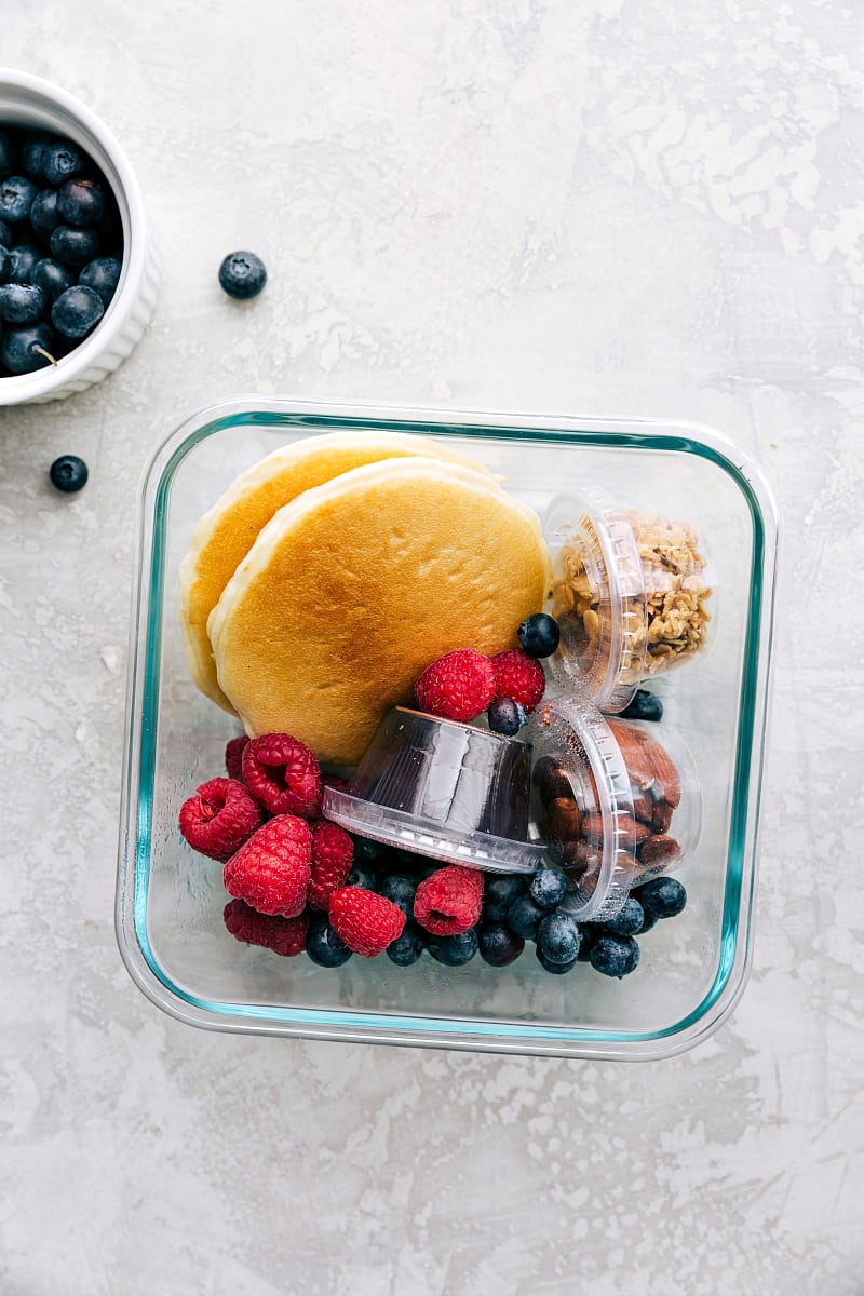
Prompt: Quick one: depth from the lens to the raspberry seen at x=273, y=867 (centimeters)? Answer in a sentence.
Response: The distance between the lens and the raspberry seen at x=273, y=867 is 40.3 cm.

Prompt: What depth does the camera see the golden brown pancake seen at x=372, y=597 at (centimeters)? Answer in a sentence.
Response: Relative to the camera, the golden brown pancake seen at x=372, y=597 sits at a depth of 43.1 cm.

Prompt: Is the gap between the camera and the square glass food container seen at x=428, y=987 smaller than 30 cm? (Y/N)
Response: N

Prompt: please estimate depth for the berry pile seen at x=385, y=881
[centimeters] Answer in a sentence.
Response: Along the camera's viewing axis, the berry pile seen at x=385, y=881 is 43.4 cm out.

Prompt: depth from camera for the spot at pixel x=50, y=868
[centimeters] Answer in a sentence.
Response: The spot at pixel x=50, y=868 is at a depth of 49.4 cm.

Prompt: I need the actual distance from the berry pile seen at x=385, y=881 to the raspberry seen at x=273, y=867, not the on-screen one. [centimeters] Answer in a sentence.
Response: Taking depth into account, the berry pile seen at x=385, y=881 and the raspberry seen at x=273, y=867 are 4.2 cm apart.

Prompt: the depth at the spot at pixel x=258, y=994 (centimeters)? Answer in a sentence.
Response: Relative to the camera, the spot at pixel x=258, y=994 sits at a depth of 45.8 cm.

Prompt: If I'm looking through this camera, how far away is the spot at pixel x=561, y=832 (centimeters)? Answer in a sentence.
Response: In camera coordinates, the spot at pixel x=561, y=832 has a depth of 43.2 cm.

